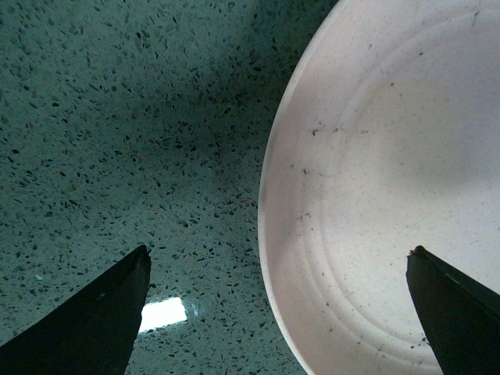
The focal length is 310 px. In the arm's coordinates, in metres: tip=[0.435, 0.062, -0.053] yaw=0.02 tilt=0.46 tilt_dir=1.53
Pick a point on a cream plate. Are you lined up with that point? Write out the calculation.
Cream plate: pixel (383, 162)
Where the gripper would land: (273, 250)
Error right in the image ≈ 0.050 m
Error up in the image ≈ 0.033 m
Image right, in the arm's axes = (cos(yaw), sin(yaw)) = (cos(0.02), sin(0.02)) = (1.000, 0.020)
Image up, in the arm's axes = (-sin(yaw), cos(yaw)) = (-0.020, 1.000)
Move = error right * image right + error up * image up = 0.050 * (1.000, 0.020) + 0.033 * (-0.020, 1.000) = (0.049, 0.034) m
Target = tip + move = (0.435, 0.062) + (0.049, 0.034) = (0.484, 0.096) m
Length of the move = sqrt(0.049^2 + 0.034^2) = 0.060 m
Lined up (within 0.02 m)? 0.060 >= 0.02, so no
